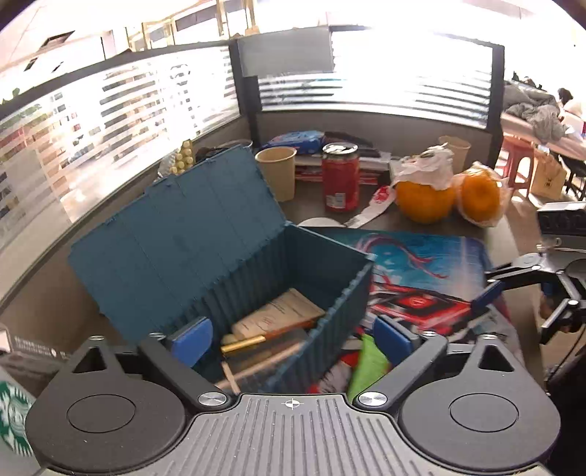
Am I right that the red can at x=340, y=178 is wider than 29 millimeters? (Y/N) Y
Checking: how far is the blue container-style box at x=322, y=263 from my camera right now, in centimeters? 30.4 centimeters
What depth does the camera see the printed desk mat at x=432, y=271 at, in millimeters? 358 millimeters
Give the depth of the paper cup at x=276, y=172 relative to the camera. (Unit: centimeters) 49.2 centimeters
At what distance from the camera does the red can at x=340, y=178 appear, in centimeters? 43.7 centimeters
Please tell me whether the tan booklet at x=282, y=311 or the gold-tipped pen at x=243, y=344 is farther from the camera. the tan booklet
